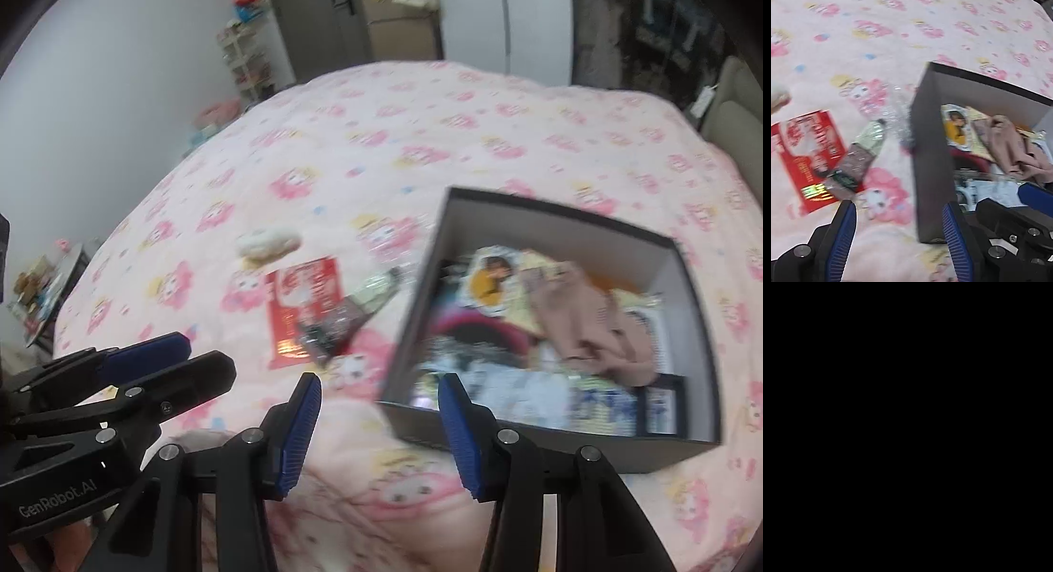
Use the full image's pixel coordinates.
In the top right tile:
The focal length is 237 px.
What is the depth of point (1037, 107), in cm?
41.9
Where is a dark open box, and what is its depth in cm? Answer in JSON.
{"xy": [930, 142], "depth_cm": 29.7}
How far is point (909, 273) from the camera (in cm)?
23.9
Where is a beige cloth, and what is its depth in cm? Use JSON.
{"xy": [1018, 150], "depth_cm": 34.5}
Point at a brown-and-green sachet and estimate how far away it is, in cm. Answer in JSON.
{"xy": [857, 161], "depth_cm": 30.6}
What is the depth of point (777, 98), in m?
0.315
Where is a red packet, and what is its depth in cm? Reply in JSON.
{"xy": [807, 158], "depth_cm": 29.8}
